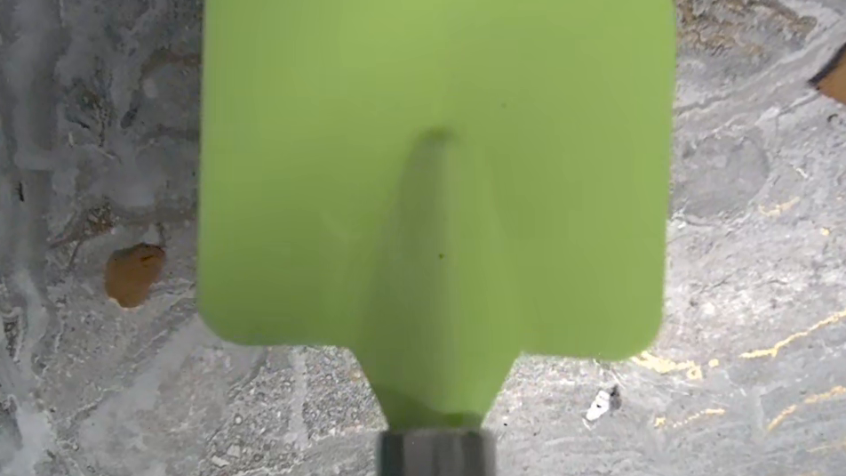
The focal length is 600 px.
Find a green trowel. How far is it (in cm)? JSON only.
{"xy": [440, 72], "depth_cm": 9.3}
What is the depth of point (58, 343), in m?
0.205
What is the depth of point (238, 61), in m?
0.088
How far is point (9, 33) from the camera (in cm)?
17.5
